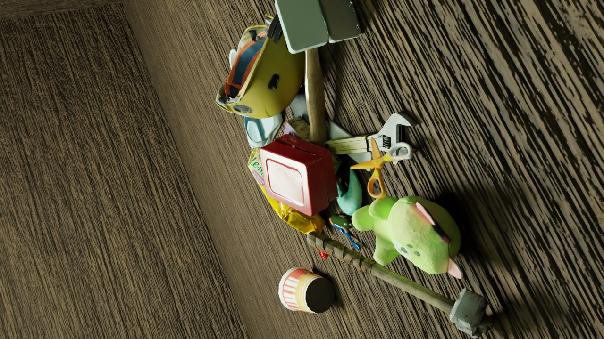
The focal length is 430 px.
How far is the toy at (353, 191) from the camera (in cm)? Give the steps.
Endpoints: (350, 169), (350, 215)
Real size ≈ 9.6 cm
Size in the image = 215 - 169 = 46 px
Distance from the camera = focal length × real size / size in the image = 430 × 9.6 / 46 = 89.7 cm
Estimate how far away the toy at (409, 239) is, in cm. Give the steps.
Endpoints: (351, 220), (460, 241)
Real size ≈ 17.3 cm
Size in the image = √((460 - 351)² + (241 - 220)²) = 111 px
Distance from the camera = focal length × real size / size in the image = 430 × 17.3 / 111 = 67.0 cm
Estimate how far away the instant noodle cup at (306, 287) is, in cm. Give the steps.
Endpoints: (278, 290), (335, 290)
Real size ≈ 15.7 cm
Size in the image = 335 - 278 = 57 px
Distance from the camera = focal length × real size / size in the image = 430 × 15.7 / 57 = 118.4 cm
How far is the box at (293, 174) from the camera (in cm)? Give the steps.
Endpoints: (298, 137), (298, 211)
Real size ≈ 15.4 cm
Size in the image = 211 - 137 = 74 px
Distance from the camera = focal length × real size / size in the image = 430 × 15.4 / 74 = 89.5 cm
